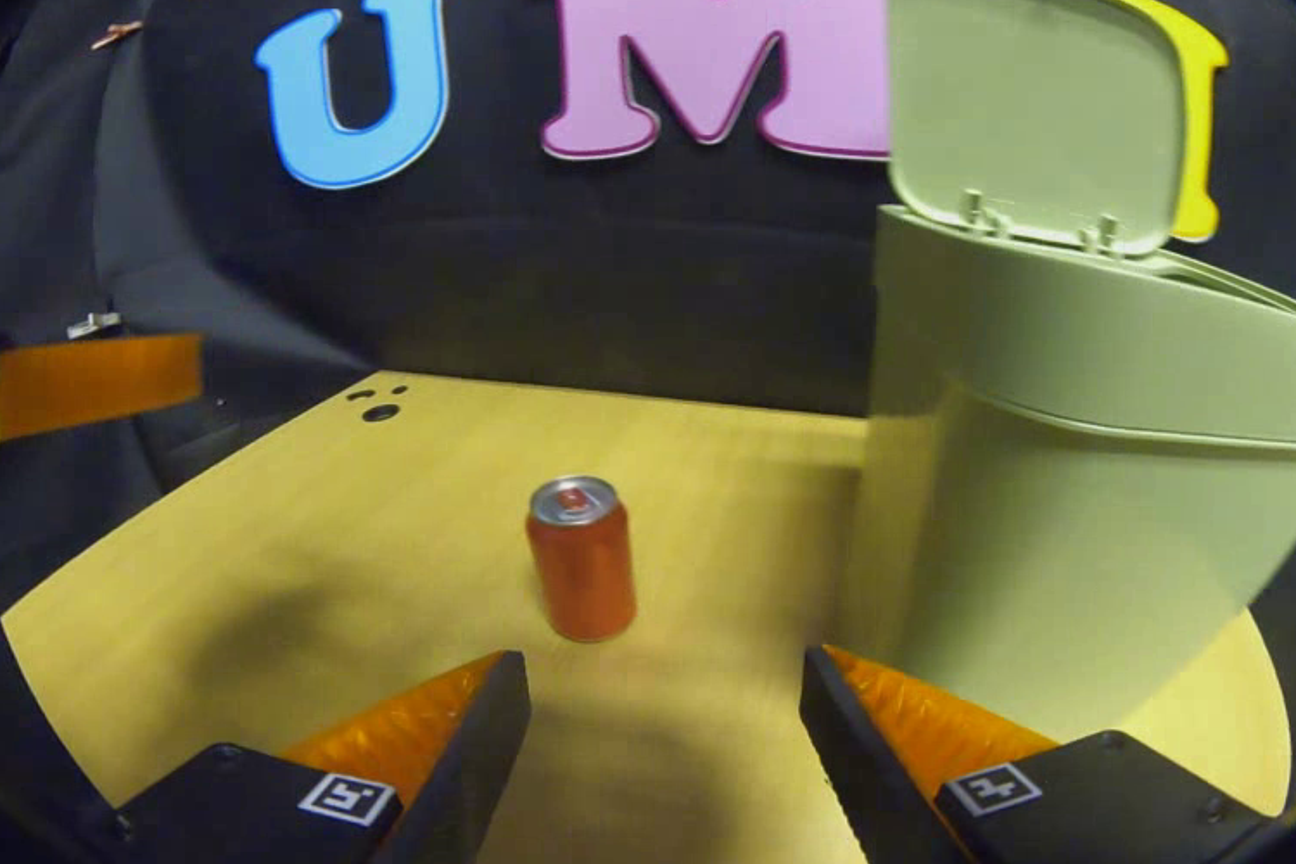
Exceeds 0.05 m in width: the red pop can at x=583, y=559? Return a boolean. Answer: True
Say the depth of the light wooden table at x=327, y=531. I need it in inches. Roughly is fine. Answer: 19 in, roughly.
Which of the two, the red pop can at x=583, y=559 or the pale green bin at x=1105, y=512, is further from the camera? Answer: Probably the red pop can.
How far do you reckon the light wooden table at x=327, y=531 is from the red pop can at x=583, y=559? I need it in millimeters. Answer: Best guess: 319 mm.
